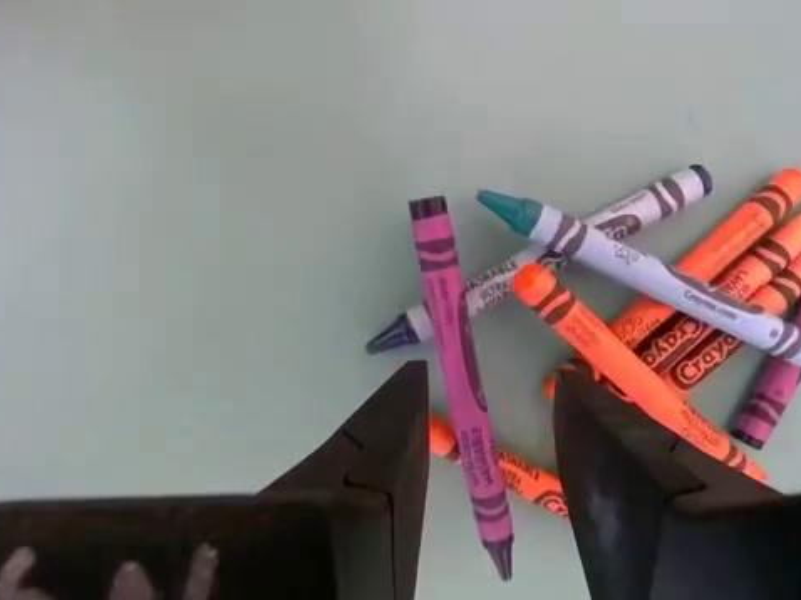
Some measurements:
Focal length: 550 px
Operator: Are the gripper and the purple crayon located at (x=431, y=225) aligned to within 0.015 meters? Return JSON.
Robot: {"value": false}
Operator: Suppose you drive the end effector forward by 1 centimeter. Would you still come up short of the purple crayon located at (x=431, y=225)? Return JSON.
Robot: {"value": true}
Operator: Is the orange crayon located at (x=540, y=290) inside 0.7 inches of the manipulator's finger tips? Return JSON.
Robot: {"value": false}
